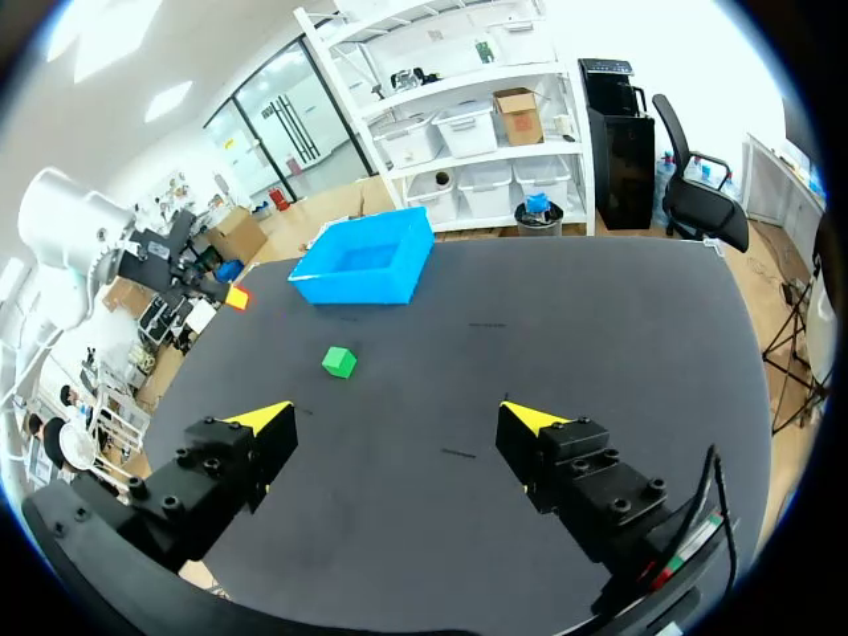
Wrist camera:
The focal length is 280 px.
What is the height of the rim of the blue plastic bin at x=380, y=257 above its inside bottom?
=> Approximately 7cm.
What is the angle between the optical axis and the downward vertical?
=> Approximately 45°.
